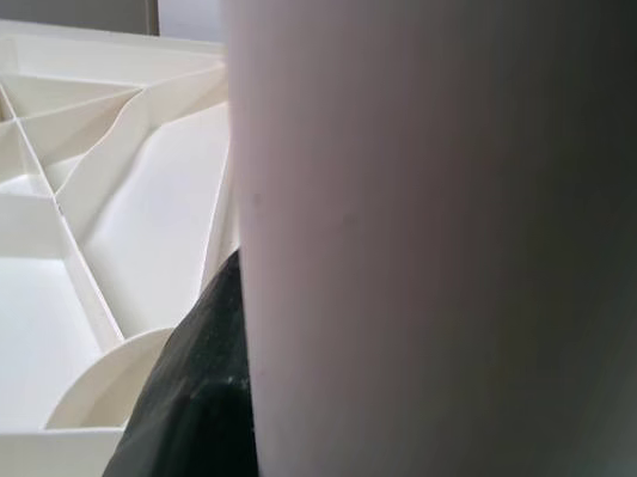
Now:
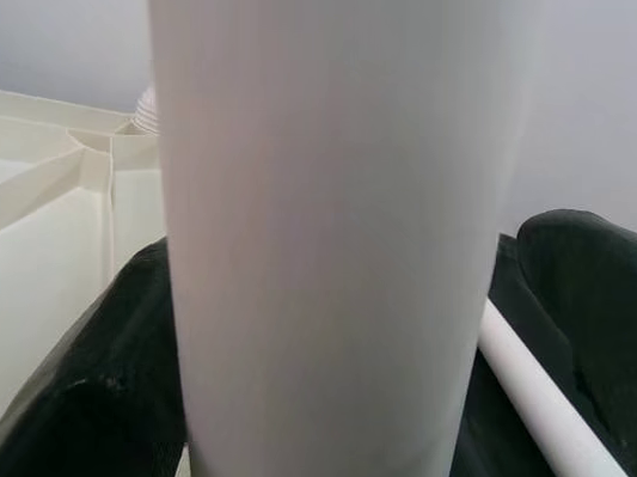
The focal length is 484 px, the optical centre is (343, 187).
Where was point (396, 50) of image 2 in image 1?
out of view
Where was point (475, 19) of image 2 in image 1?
out of view
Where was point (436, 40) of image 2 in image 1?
out of view
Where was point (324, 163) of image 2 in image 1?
out of view
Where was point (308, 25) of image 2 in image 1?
out of view
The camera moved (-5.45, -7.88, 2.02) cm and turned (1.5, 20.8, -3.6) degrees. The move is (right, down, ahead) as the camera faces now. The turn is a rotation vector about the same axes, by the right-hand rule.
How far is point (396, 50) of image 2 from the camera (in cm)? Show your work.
Same point in image 1: out of view, so can't triangulate
Depth by eye ≈ 4.6 cm
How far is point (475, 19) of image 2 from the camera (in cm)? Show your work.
Same point in image 1: out of view, so can't triangulate
Depth by eye ≈ 4.7 cm
